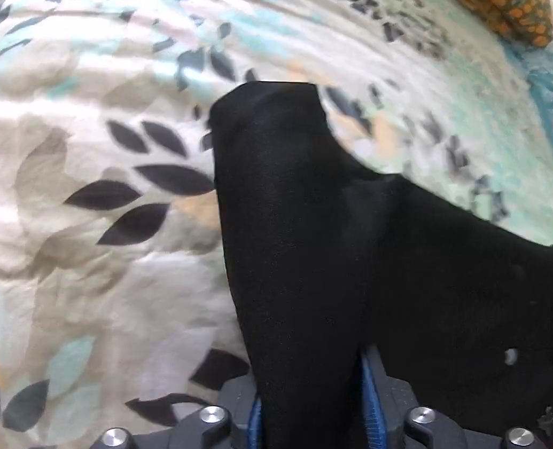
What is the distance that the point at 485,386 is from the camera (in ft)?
0.51

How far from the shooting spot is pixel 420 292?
0.16m

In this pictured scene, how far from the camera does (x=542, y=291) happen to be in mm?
190

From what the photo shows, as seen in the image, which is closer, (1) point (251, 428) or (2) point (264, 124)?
(1) point (251, 428)

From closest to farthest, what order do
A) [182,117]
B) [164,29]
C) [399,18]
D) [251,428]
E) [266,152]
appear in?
[251,428], [266,152], [182,117], [164,29], [399,18]

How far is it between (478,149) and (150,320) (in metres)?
0.44

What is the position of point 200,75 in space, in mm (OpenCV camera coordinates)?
(-56, -107, 215)

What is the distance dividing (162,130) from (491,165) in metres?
0.42

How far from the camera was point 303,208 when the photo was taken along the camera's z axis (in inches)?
5.23

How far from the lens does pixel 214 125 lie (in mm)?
176

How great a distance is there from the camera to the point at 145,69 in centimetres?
19.8

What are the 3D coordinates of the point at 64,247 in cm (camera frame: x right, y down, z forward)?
(-10.4, 0.7, 13.7)

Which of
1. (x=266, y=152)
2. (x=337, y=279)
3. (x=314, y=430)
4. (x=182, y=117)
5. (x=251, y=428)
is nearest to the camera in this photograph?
(x=251, y=428)

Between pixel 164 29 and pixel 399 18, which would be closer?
pixel 164 29

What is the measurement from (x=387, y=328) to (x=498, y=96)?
2.113ft

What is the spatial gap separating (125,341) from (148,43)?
20.5cm

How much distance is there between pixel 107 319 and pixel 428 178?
285 millimetres

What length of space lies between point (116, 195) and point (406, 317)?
0.16 metres

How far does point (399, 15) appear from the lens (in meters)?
0.46

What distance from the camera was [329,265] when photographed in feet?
0.41

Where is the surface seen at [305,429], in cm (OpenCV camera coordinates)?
(0.8, 6.5, 9.1)

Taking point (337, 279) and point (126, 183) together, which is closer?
point (337, 279)

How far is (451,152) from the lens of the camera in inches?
13.21
